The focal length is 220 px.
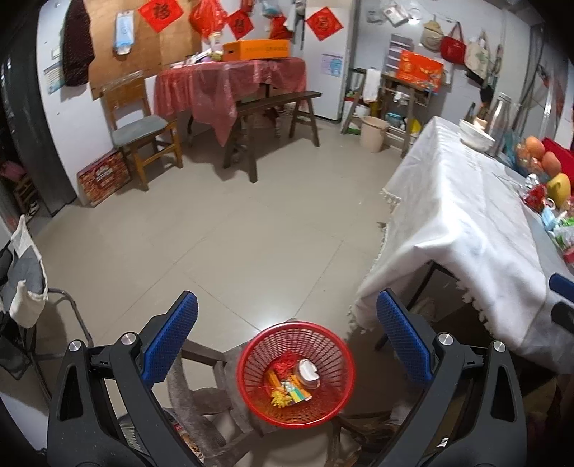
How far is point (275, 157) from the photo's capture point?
1472mm

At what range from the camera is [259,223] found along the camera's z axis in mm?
1039

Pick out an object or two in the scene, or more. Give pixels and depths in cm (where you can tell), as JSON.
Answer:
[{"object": "bowl", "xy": [475, 135]}, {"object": "bench", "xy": [277, 99], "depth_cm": 119.6}, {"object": "red-clothed table", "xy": [230, 83], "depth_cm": 87.6}, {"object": "red mesh basket", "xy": [248, 363]}, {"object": "wooden chair", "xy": [140, 126], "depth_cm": 99.2}, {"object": "folding chair", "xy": [25, 287]}]

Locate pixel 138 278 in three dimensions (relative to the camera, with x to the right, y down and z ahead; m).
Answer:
(-0.646, 0.205, 0.784)

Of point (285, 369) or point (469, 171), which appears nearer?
point (469, 171)

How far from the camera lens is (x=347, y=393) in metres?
0.266

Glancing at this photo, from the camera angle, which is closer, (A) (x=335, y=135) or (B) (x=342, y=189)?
(B) (x=342, y=189)

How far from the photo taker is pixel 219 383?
1.149 ft

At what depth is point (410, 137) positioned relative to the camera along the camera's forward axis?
1599 mm

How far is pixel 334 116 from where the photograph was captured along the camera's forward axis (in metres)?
2.001

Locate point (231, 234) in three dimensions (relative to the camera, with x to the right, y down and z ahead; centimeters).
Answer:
(-25.9, 1.2, 98.8)

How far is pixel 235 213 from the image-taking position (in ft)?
3.539

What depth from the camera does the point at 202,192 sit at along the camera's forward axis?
1188 mm

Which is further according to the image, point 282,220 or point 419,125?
point 419,125

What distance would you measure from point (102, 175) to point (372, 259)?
167.2 cm

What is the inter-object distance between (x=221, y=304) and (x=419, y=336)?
779 mm

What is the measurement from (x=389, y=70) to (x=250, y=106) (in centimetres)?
145.7

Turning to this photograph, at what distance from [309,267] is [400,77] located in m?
1.724
